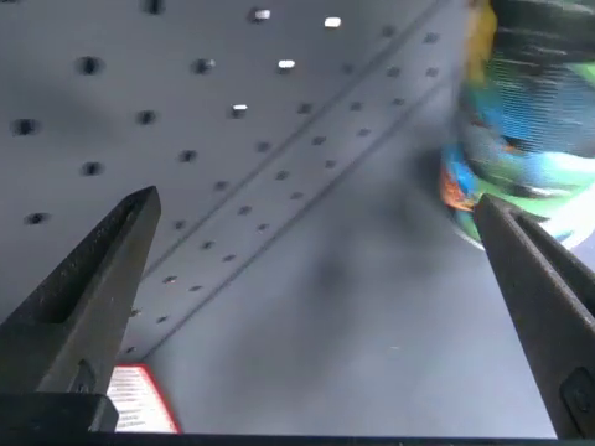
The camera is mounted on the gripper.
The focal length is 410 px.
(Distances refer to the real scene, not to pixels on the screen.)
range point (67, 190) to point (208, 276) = 9.6 centimetres
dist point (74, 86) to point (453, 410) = 18.8 centimetres
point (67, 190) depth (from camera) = 13.7 centimetres
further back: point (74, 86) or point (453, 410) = point (453, 410)
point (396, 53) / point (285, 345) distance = 15.2 centimetres
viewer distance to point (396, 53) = 19.4 centimetres
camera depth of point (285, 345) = 20.6 centimetres
